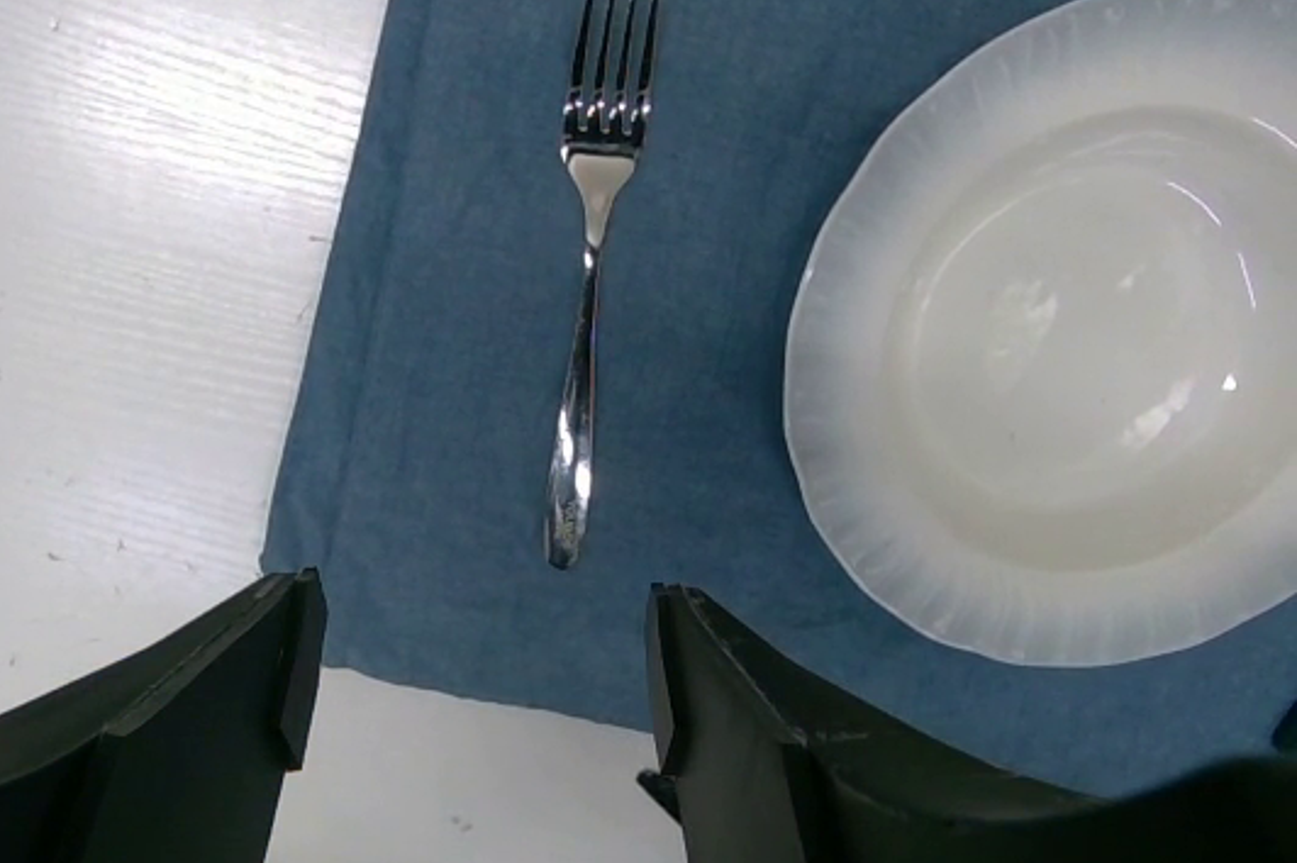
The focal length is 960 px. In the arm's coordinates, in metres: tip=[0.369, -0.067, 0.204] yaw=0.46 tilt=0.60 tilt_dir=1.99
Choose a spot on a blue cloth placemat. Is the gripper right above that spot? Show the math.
Blue cloth placemat: pixel (813, 10)
Going straight down, the gripper lands at: (488, 390)
Error right in the picture: about 0.099 m
Error up in the picture: about 0.118 m
Picture right, in the arm's axes = (cos(yaw), sin(yaw)) = (cos(0.46), sin(0.46)) = (0.896, 0.444)
Picture up, in the arm's axes = (-sin(yaw), cos(yaw)) = (-0.444, 0.896)
Move = error right * picture right + error up * picture up = 0.099 * (0.896, 0.444) + 0.118 * (-0.444, 0.896) = (0.036, 0.150) m
Target = tip + move = (0.369, -0.067) + (0.036, 0.150) = (0.405, 0.083) m
Distance to move = sqrt(0.036^2 + 0.150^2) = 0.154 m
Lined up (within 0.02 m)? 0.154 >= 0.02, so no
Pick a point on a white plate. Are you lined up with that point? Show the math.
White plate: pixel (1039, 398)
Going straight down, the gripper lands at: (488, 390)
Error right in the picture: about 0.187 m
Error up in the picture: about 0.000 m
Picture right, in the arm's axes = (cos(yaw), sin(yaw)) = (cos(0.46), sin(0.46)) = (0.896, 0.444)
Picture up, in the arm's axes = (-sin(yaw), cos(yaw)) = (-0.444, 0.896)
Move = error right * picture right + error up * picture up = 0.187 * (0.896, 0.444) + 0.000 * (-0.444, 0.896) = (0.168, 0.083) m
Target = tip + move = (0.369, -0.067) + (0.168, 0.083) = (0.537, 0.016) m
Distance to move = sqrt(0.168^2 + 0.083^2) = 0.187 m
Lined up (within 0.02 m)? 0.187 >= 0.02, so no
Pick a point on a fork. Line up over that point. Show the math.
Fork: pixel (605, 120)
Going straight down, the gripper lands at: (488, 390)
Error right in the picture: about 0.037 m
Error up in the picture: about 0.086 m
Picture right, in the arm's axes = (cos(yaw), sin(yaw)) = (cos(0.46), sin(0.46)) = (0.896, 0.444)
Picture up, in the arm's axes = (-sin(yaw), cos(yaw)) = (-0.444, 0.896)
Move = error right * picture right + error up * picture up = 0.037 * (0.896, 0.444) + 0.086 * (-0.444, 0.896) = (-0.005, 0.093) m
Target = tip + move = (0.369, -0.067) + (-0.005, 0.093) = (0.364, 0.026) m
Distance to move = sqrt((-0.005)^2 + 0.093^2) = 0.093 m
Lined up before the move (within 0.02 m)? 0.093 >= 0.02, so no
